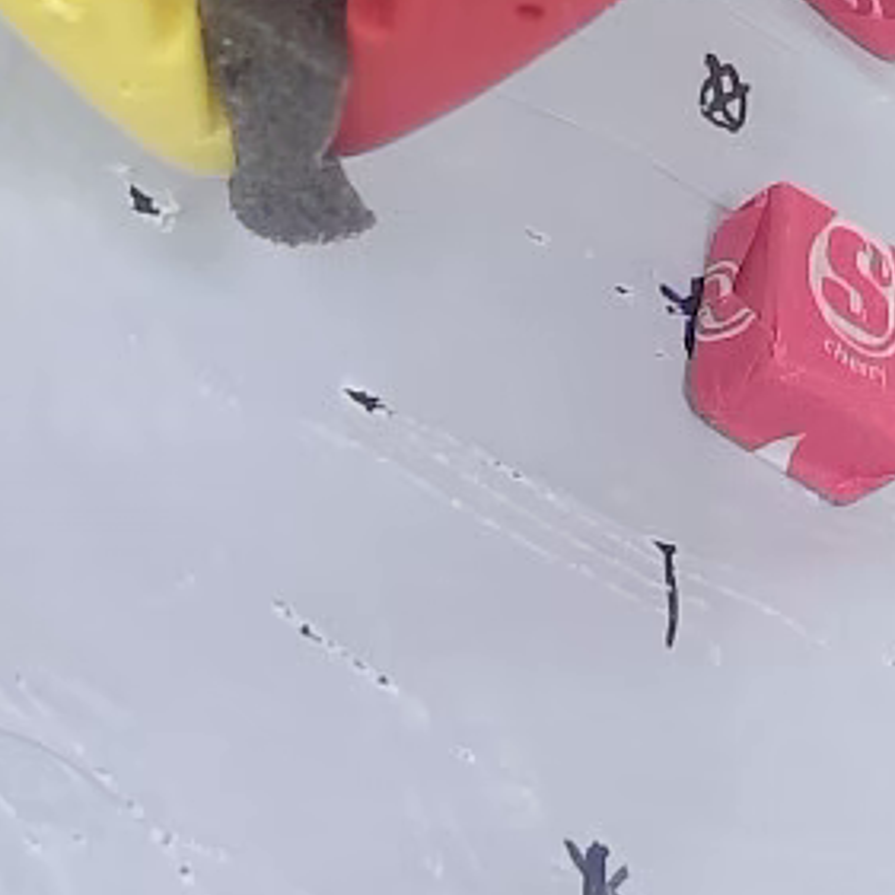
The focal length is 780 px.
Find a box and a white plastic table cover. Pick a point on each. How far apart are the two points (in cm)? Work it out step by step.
Box: at (820, 355), depth ≈ 17.5 cm
White plastic table cover: at (68, 622), depth ≈ 12.8 cm
Difference across the image ≈ 15.9 cm
Depth difference = 17.5 - 12.8 = 4.7 cm
Total distance = sqrt(difference across the image^2 + depth difference^2) = sqrt(15.9^2 + 4.7^2) = 16.6 cm
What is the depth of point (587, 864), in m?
0.154
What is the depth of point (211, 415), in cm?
14.3
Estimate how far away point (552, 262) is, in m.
0.179
